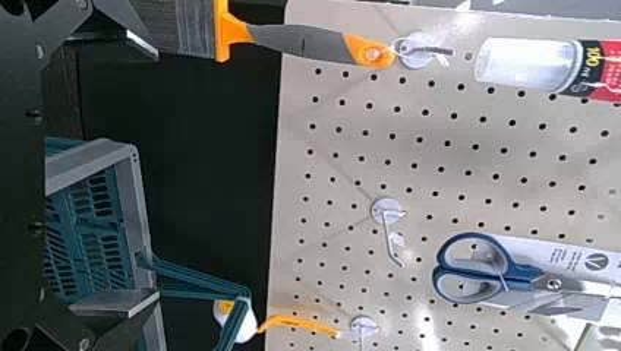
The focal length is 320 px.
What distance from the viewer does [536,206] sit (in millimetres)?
344

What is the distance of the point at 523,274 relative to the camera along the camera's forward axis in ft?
0.901

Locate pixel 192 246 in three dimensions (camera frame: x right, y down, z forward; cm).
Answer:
(-16.8, 9.4, 44.4)

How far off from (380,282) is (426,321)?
84mm

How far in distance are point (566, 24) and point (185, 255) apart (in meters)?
0.509

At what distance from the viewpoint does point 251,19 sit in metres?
0.334

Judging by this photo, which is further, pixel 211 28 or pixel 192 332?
pixel 192 332

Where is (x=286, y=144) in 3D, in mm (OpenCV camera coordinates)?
(-30, -40, 362)

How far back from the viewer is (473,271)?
27.8cm

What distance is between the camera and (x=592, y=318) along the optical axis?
285 mm

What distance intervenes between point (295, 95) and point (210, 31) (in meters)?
0.113

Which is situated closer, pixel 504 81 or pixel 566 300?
pixel 504 81

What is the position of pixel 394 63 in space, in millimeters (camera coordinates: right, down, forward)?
(82, -117, 318)

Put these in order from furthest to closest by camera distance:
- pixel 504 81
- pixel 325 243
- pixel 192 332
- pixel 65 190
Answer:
pixel 192 332 → pixel 325 243 → pixel 65 190 → pixel 504 81

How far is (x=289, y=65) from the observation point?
334 millimetres

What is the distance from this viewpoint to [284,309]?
43.9 cm

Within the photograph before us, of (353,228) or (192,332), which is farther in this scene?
(192,332)

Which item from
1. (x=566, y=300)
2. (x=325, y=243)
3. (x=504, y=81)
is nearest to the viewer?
(x=504, y=81)

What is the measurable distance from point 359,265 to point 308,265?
0.215 ft

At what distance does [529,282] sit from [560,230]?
11.5cm

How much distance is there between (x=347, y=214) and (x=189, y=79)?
24.4 centimetres

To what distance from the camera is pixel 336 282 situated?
1.355ft

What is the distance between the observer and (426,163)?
13.61 inches
